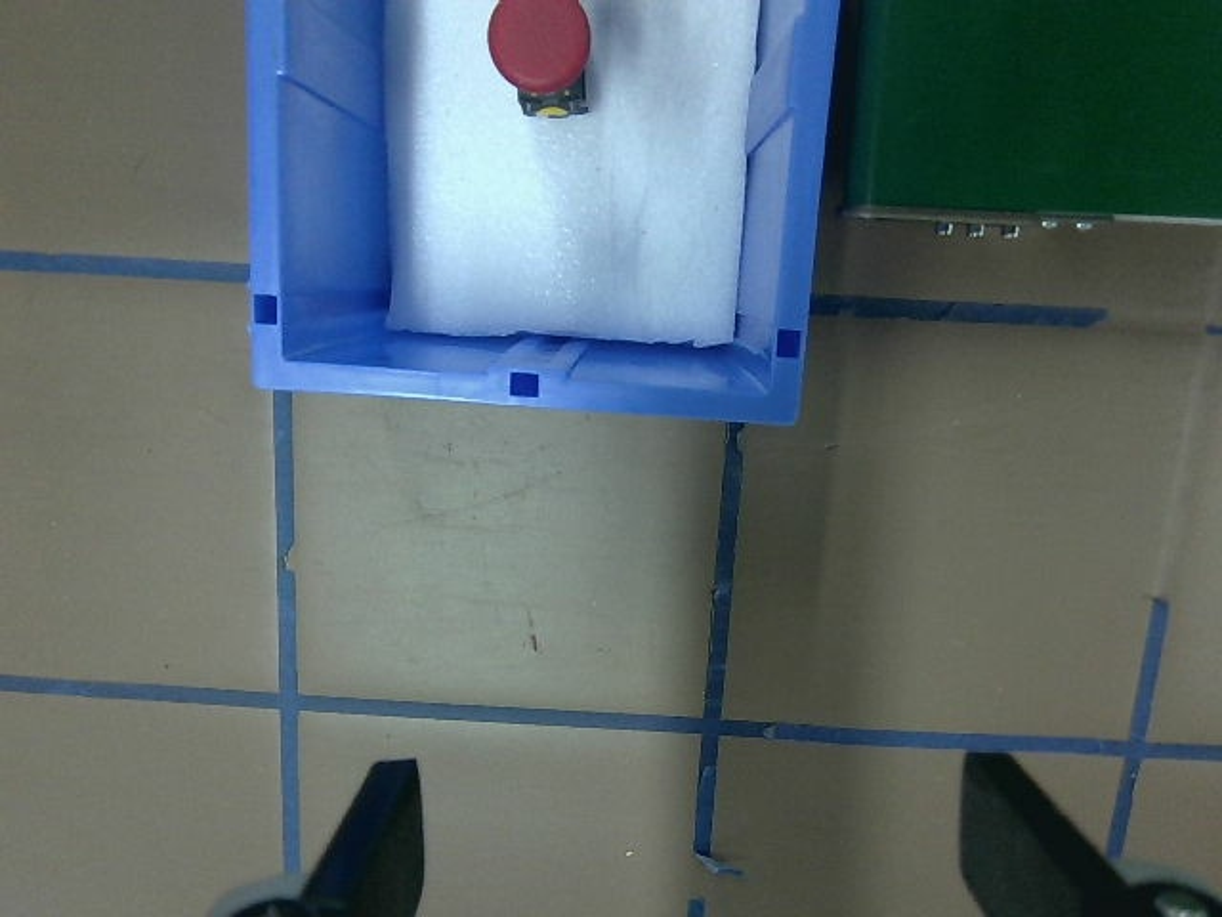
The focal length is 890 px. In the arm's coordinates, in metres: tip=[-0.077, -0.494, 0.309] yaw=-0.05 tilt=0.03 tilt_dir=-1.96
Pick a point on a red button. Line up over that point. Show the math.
Red button: at (537, 41)
Where the gripper would land: (649, 485)
Error right in the picture ≈ -0.041 m
Error up in the picture ≈ 0.188 m
Picture right, in the arm's axes = (cos(yaw), sin(yaw)) = (cos(-0.05), sin(-0.05)) = (0.999, -0.050)
Picture up, in the arm's axes = (-sin(yaw), cos(yaw)) = (0.050, 0.999)
Move = error right × picture right + error up × picture up = -0.041 × (0.999, -0.050) + 0.188 × (0.050, 0.999) = (-0.032, 0.190) m
New position = tip + move = (-0.077, -0.494) + (-0.032, 0.190) = (-0.109, -0.304) m
Distance to move = √((-0.032)² + 0.190²) = 0.193 m
Lined up before moving (within 0.02 m)? 0.193 ≥ 0.02, so no
